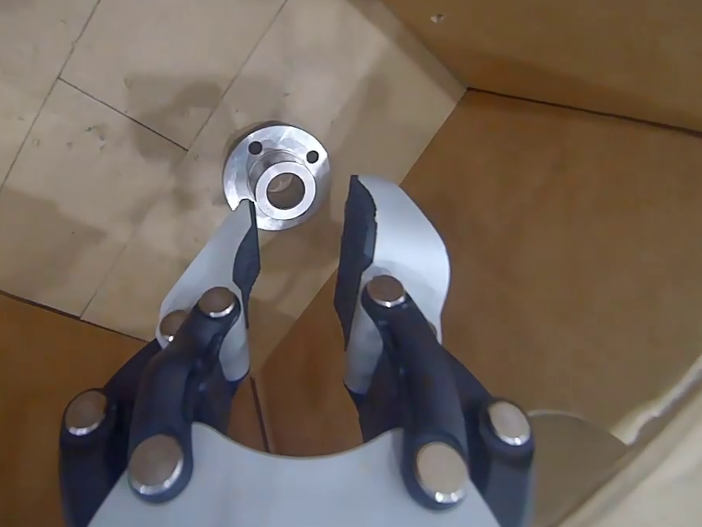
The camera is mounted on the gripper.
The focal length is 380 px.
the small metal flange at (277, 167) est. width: 5.5cm
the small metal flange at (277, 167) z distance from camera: 17.4cm
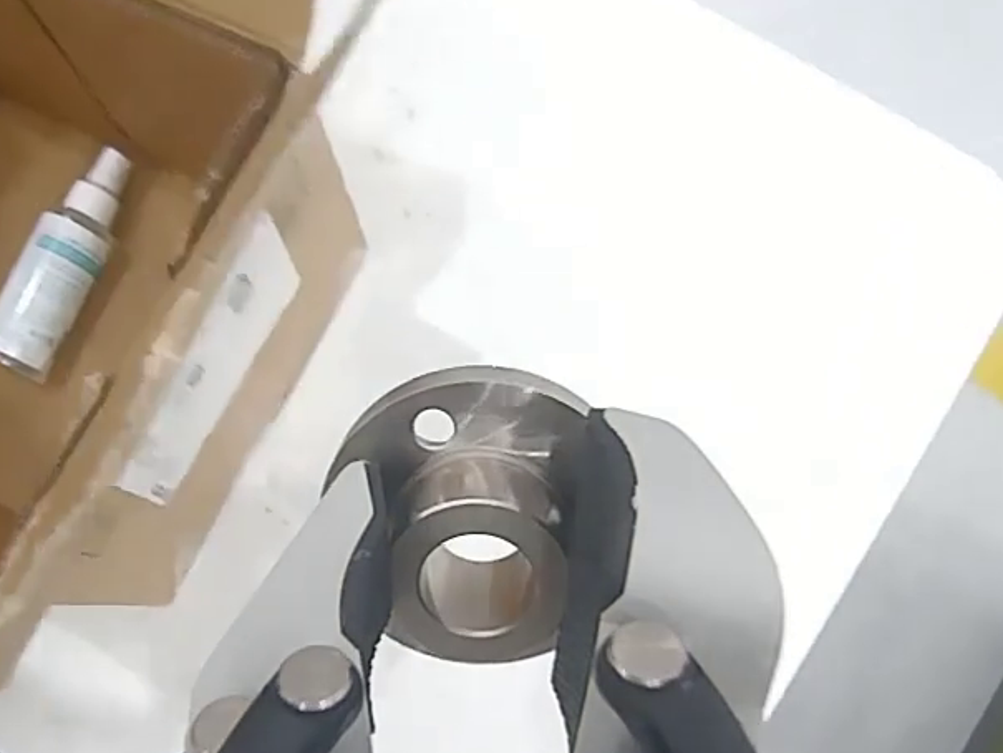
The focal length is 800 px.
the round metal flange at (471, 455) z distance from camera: 12.6cm
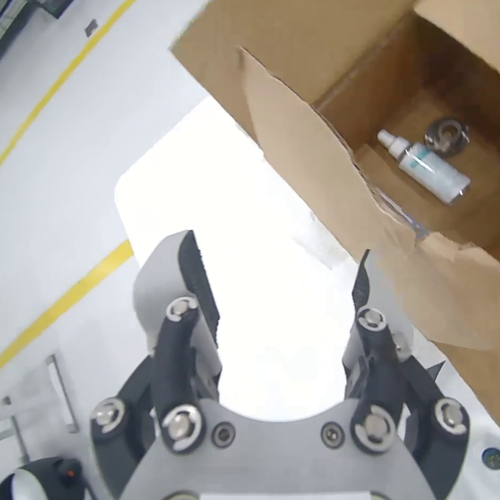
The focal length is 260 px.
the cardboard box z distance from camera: 24.1cm
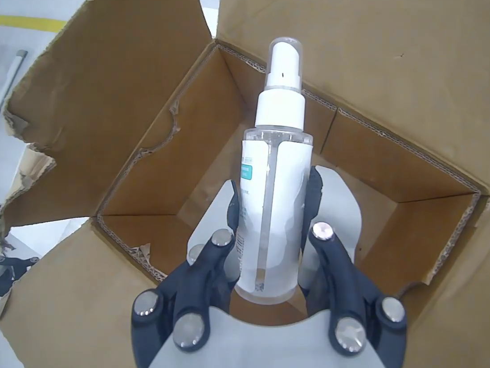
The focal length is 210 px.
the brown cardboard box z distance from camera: 18.2cm
